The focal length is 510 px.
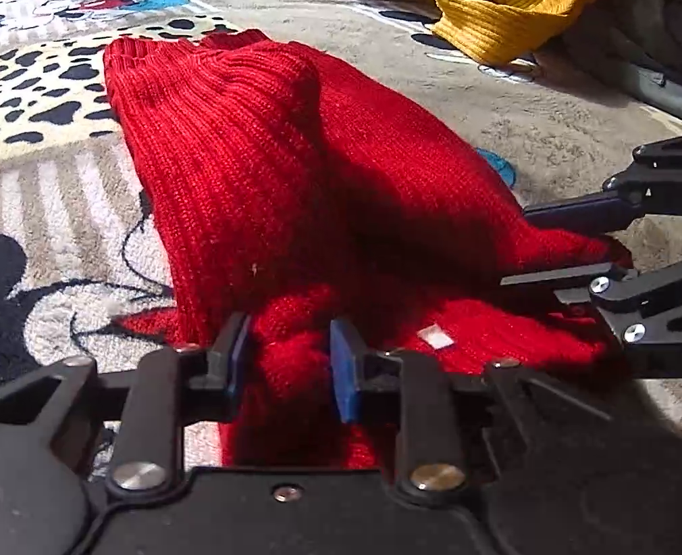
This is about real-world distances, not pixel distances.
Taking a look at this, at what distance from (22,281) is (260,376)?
127 mm

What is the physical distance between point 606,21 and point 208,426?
1.988 feet

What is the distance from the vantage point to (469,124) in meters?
0.357

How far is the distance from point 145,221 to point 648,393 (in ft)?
0.817

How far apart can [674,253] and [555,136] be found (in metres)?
0.142

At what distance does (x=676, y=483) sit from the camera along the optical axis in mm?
55

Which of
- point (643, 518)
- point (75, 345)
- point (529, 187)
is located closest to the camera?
point (643, 518)

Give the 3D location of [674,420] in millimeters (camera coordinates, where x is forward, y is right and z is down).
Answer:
(178, 146, 66)

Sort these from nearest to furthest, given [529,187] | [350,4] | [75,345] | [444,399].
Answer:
1. [444,399]
2. [75,345]
3. [529,187]
4. [350,4]

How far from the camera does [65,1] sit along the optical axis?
23.45 inches

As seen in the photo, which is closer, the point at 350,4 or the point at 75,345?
the point at 75,345

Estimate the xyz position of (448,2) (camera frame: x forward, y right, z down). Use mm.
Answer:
(493, 128, -301)

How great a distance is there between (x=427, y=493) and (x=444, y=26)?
22.41 inches

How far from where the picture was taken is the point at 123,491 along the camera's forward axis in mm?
57

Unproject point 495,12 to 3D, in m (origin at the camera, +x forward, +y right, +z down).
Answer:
(0.452, 0.168, -0.267)

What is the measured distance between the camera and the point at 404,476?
6.5 centimetres

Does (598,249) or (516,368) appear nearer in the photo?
(516,368)

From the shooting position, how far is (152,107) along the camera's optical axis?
24.5cm

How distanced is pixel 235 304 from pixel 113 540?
0.117 m

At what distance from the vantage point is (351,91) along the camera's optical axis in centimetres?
27.8

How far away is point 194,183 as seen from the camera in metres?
0.187

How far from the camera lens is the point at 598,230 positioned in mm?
209

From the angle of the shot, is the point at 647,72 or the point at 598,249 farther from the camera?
the point at 647,72
